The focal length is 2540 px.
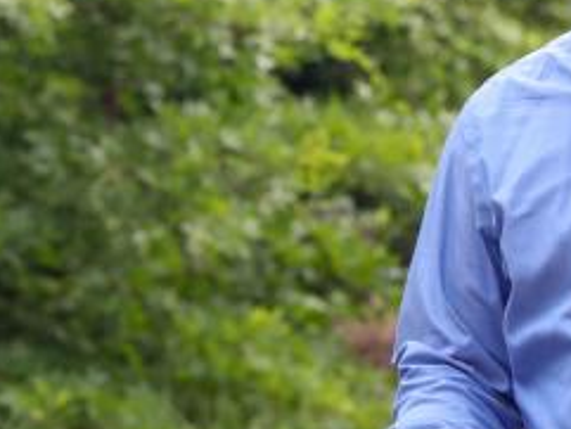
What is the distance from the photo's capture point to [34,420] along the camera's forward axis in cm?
737

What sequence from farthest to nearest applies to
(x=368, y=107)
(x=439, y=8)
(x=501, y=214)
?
(x=439, y=8) > (x=368, y=107) > (x=501, y=214)

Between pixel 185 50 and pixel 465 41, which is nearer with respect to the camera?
pixel 185 50

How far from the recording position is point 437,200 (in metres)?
3.21

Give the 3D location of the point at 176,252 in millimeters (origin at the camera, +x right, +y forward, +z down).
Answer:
(-324, 7633, 113)

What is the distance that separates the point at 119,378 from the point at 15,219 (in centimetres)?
72

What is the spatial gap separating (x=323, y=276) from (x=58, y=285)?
4.03ft

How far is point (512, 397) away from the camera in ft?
10.5

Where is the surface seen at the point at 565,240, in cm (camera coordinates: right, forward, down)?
(33, 302, 3)

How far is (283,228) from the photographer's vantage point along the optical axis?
790 cm

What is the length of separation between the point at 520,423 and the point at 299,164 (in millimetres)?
4589

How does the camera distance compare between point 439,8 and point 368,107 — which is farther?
point 439,8

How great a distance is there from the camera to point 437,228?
10.5 ft

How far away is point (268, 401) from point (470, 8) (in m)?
3.40

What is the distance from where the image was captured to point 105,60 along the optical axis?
7829 mm

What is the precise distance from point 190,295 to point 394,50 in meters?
2.76

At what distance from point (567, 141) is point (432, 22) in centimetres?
779

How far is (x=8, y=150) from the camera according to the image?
7.75 meters

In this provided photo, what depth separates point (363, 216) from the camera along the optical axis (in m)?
8.93

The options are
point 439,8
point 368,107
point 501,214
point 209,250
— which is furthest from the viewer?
point 439,8

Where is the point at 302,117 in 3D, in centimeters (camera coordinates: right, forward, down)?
(5, 799, -31)

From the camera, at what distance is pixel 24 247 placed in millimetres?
7537
